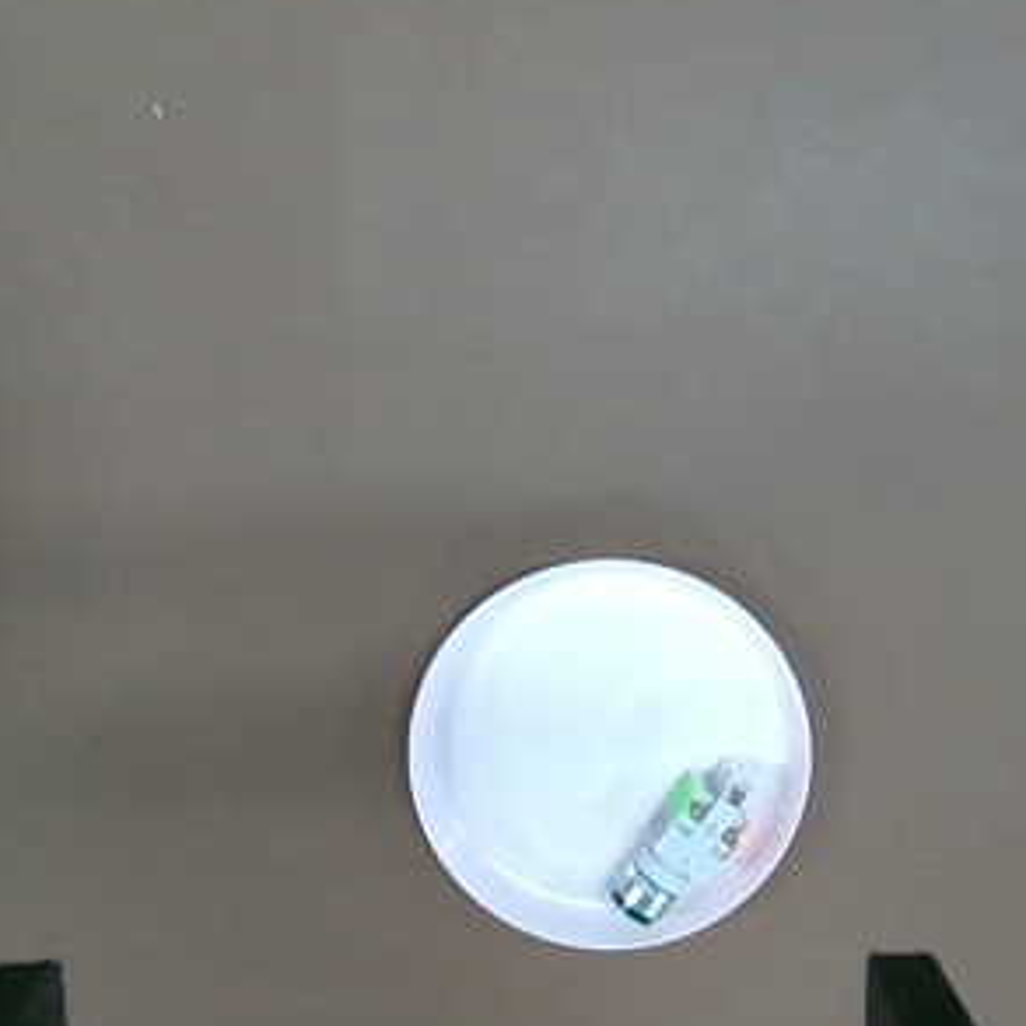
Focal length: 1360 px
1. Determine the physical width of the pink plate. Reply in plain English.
Somewhere near 7.3 inches.
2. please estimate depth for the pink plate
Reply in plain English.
Looks like 24.7 inches.
